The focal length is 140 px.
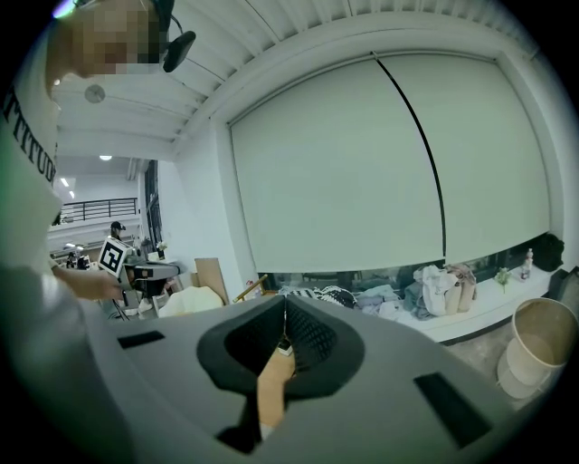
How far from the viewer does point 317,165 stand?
3.419 feet

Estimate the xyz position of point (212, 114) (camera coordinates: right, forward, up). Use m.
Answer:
(-0.944, 1.270, 1.425)

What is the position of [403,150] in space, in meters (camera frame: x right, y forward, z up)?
(0.836, 0.732, 0.568)

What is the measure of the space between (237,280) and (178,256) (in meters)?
1.72

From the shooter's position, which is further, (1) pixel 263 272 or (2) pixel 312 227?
(1) pixel 263 272

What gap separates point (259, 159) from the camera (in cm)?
128.9

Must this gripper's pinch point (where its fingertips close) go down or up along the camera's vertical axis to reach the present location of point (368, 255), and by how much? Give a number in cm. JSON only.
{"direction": "down", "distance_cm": 14.5}

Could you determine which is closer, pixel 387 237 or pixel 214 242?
pixel 387 237

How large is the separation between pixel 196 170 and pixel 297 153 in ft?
4.42

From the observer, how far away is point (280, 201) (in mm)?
1243

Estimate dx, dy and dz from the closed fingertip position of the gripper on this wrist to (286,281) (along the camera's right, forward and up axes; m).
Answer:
(-0.021, 1.801, -0.696)

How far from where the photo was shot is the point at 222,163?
1.33 meters

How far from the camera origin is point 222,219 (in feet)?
4.45

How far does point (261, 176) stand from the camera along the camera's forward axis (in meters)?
1.31

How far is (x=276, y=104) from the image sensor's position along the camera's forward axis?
111.2 cm

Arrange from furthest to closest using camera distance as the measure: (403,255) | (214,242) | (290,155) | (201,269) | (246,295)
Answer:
(201,269) → (214,242) → (246,295) → (290,155) → (403,255)

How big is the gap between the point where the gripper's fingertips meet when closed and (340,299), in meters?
0.79

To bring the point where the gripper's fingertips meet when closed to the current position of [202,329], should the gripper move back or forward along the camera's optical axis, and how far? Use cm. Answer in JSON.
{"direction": "back", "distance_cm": 5.6}

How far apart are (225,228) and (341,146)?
130.6 cm

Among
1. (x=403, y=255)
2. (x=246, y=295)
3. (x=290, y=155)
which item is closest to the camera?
(x=403, y=255)

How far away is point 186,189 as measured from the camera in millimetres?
1703

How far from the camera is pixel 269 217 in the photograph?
4.361 ft

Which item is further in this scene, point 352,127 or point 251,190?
point 251,190

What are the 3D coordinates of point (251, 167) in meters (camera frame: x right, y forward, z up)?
(-0.382, 1.345, 0.656)

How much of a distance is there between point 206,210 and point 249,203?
558 millimetres

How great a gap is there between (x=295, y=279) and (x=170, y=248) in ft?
8.77

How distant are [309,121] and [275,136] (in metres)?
0.35
